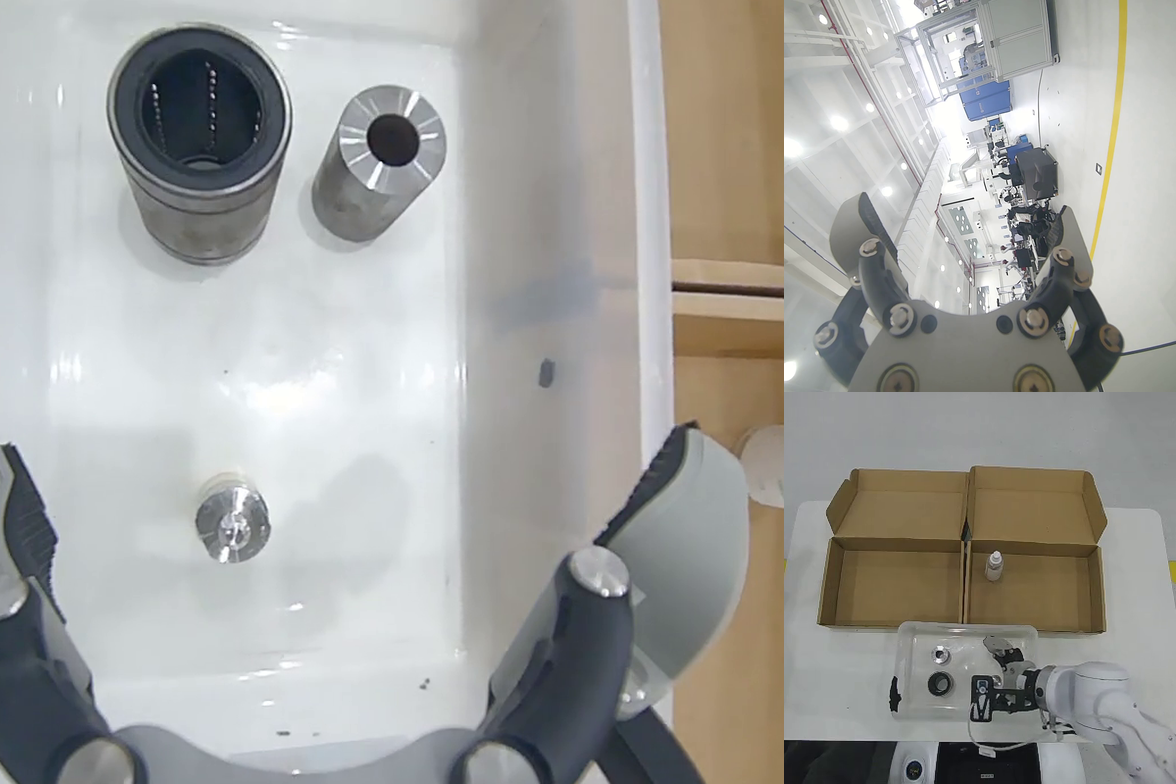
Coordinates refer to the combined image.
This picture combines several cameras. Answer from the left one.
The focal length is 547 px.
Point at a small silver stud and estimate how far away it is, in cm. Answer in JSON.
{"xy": [230, 525], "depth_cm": 17.0}
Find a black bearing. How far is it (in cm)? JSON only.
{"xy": [199, 143], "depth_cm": 18.7}
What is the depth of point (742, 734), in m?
0.260
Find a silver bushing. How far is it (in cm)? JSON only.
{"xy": [381, 163], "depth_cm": 19.0}
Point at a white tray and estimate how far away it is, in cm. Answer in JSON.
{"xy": [72, 345], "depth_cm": 20.9}
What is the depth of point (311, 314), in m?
0.227
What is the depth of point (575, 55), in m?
0.169
